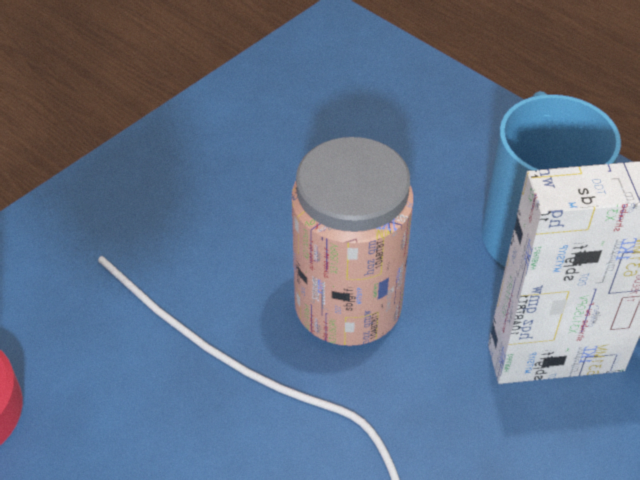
Query: Looking at this photo, what's the depth of the point at 624,350 in mm? A rough figure will do. Digits only.
Result: 706
Query: What's the range from the camera to the point at 88,346 in mm? A rough figure will do. Digits only.
Result: 741
Query: How much distance separates the camera from the box at 571,276 in mm? A rough figure will do. Digits only.
Result: 633
Query: Say the depth of the jar at 350,239. Report lengths in mm. A rough figure will do. Digits only.
Result: 647
Query: From this vantage point, how far off is the point at 525,468 in mm? A rough figure will do. Digits only.
Result: 680
Query: which is nearer, the point at 617,441 or the point at 34,250
Result: point at 617,441
Query: Work out how far the point at 113,343 is from the camera's viewpoint. Report lengths in mm. A rough figure will do. Digits only.
Result: 743
Query: For the log: distance between the box at 571,276 and the jar at 350,239 in mm? A rough figure will do. Digits only.
Result: 138
